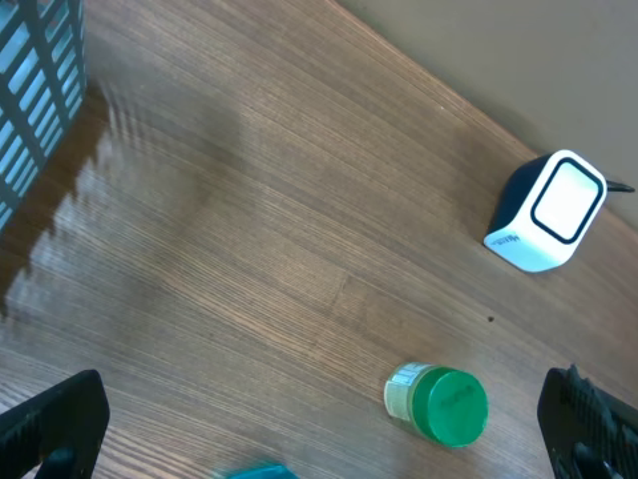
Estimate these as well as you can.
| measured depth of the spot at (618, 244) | 60.2 centimeters. |
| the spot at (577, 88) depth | 47.7 centimeters. |
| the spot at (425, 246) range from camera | 49.5 centimeters. |
